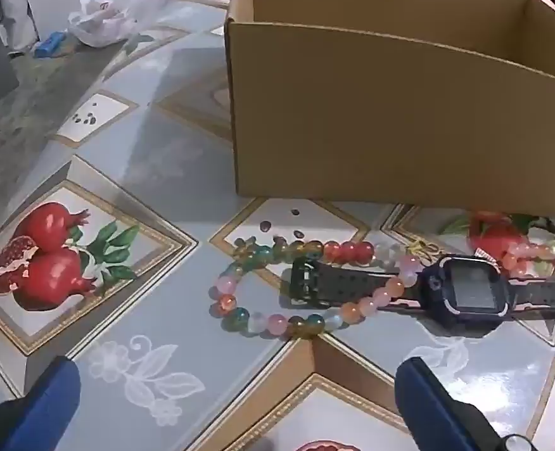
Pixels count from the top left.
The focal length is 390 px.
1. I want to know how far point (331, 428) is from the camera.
15.9 centimetres
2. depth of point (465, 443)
6.9 centimetres
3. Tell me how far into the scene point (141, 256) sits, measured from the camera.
21.3 centimetres
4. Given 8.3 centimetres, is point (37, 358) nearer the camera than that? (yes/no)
no
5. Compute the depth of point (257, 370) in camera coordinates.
17.5 centimetres
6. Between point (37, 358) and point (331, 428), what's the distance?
15.5 centimetres
